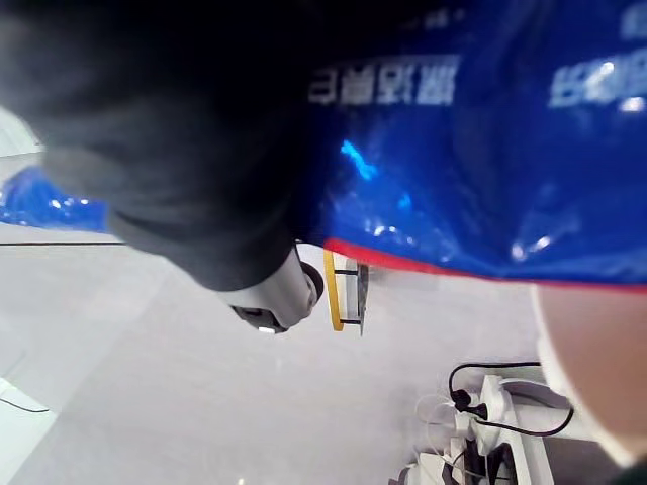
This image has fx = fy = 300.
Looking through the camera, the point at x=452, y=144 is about 2.5 inches away.
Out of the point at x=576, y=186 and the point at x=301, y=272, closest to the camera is the point at x=576, y=186.
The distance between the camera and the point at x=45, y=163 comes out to 2.3 inches.
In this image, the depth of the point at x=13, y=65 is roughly 1.6 inches.
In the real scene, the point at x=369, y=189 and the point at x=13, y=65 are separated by 2.5 inches, point to point.
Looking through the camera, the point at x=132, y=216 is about 2.5 inches away.
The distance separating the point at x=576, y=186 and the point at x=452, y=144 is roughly 0.9 inches.
